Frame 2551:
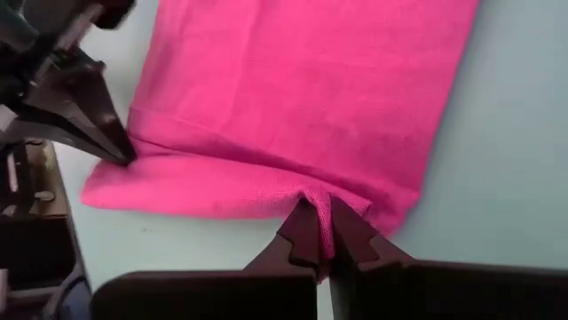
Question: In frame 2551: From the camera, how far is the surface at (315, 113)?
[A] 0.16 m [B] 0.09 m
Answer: A

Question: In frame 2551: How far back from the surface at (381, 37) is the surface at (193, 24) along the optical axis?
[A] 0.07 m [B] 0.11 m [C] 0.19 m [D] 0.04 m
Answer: A

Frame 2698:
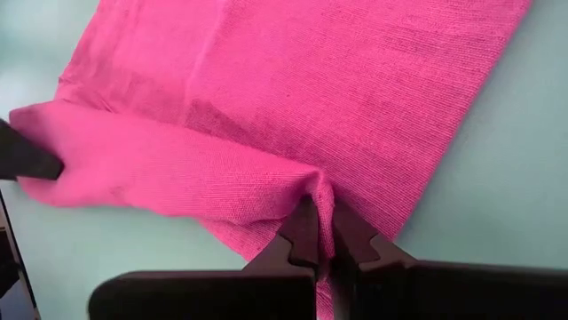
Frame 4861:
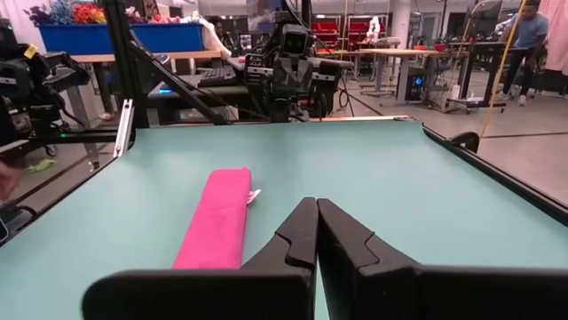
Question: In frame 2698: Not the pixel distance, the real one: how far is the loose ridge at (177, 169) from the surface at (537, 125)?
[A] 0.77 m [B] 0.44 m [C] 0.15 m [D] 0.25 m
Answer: C

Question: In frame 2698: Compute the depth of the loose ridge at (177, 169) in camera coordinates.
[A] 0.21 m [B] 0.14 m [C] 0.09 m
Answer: B

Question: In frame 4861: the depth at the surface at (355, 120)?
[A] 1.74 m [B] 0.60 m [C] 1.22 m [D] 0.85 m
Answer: D

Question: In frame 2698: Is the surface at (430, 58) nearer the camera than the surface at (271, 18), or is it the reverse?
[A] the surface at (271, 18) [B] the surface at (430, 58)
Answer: B

